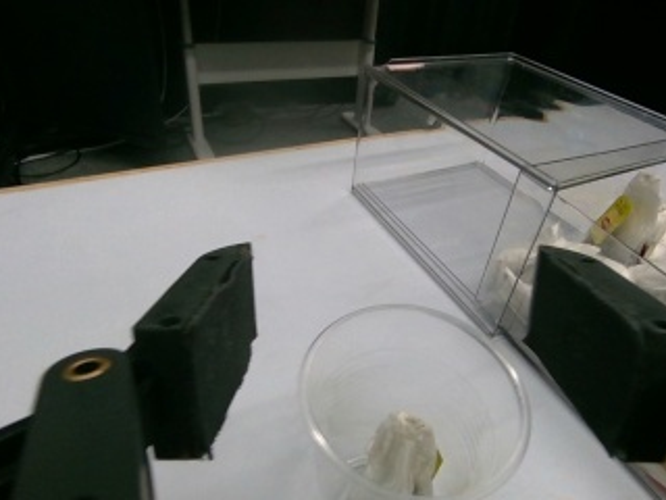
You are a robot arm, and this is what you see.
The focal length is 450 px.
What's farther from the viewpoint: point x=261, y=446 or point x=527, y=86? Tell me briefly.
Farther: point x=527, y=86
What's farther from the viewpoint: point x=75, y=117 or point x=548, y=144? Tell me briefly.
Farther: point x=75, y=117
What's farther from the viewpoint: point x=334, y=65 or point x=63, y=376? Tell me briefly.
Farther: point x=334, y=65
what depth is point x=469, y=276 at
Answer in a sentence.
It's 28.4 cm away.
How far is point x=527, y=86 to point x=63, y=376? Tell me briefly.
About 41.1 cm, straight-line.
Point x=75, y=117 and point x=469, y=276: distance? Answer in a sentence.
They're about 170.0 cm apart.
